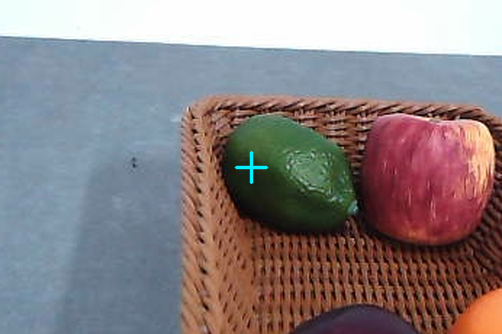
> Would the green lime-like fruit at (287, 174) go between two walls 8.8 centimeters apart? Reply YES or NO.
YES.
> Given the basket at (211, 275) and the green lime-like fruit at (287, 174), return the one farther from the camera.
green lime-like fruit
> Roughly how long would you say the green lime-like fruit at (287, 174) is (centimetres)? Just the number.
8.3
